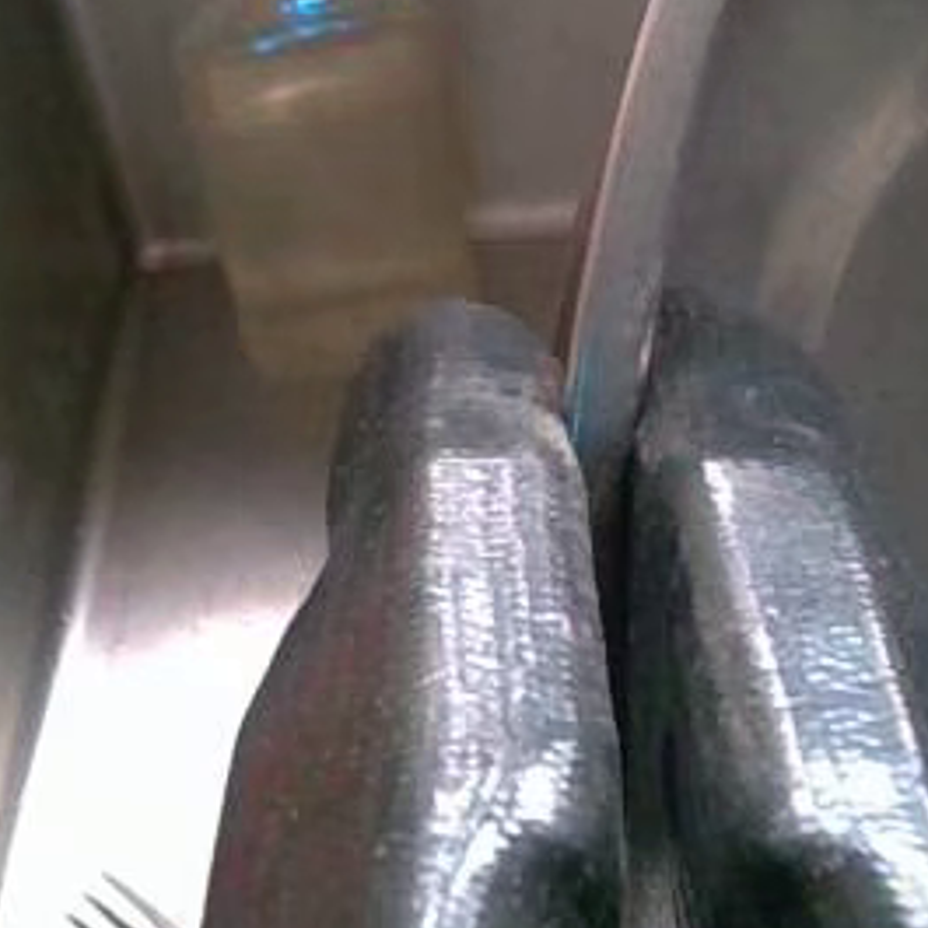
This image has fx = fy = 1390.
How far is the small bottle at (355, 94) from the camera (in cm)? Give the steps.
Actual span ≈ 7.4 cm
Endpoints: (188, 132), (451, 73)
Span in pixels = √((451 − 188)² + (132 − 73)²) = 270 px
Depth = focal length × actual span ÷ span in pixels = 1390 × 7.4 ÷ 270 = 38.1 cm
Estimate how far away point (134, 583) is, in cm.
38.4
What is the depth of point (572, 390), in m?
0.08
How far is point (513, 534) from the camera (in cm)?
6.7
